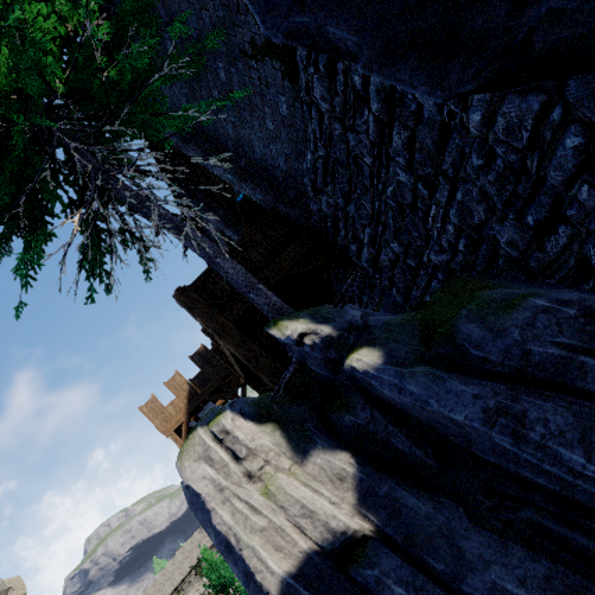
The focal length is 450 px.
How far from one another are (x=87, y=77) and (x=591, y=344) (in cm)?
690

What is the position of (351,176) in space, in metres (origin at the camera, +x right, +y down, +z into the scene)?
(0.82, -1.85, 6.78)

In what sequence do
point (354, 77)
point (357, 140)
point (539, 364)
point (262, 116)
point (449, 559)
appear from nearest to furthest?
point (539, 364) < point (449, 559) < point (354, 77) < point (357, 140) < point (262, 116)

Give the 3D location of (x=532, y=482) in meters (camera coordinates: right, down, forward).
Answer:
(1.75, 1.37, 3.39)

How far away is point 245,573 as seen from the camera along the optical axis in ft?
12.7

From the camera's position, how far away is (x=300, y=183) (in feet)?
29.6

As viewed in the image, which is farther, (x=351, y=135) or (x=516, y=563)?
(x=351, y=135)

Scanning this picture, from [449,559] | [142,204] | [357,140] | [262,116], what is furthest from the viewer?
[262,116]

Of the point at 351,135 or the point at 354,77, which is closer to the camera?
the point at 354,77

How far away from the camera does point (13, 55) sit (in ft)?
16.7

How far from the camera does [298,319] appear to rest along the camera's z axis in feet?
15.7

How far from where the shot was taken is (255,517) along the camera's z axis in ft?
13.5

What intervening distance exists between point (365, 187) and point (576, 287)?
10.7 ft

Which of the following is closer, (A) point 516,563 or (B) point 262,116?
(A) point 516,563

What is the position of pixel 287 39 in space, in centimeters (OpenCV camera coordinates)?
(-7, -169, 289)

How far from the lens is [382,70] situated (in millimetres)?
2698

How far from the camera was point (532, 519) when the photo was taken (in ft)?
11.3

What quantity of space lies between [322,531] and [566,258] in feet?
10.7

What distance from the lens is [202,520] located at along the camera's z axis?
4.51 m

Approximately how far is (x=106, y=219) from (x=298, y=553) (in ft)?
17.9

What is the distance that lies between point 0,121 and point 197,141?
4740 millimetres

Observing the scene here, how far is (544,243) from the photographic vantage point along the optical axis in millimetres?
4274

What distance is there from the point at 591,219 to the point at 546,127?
109 centimetres
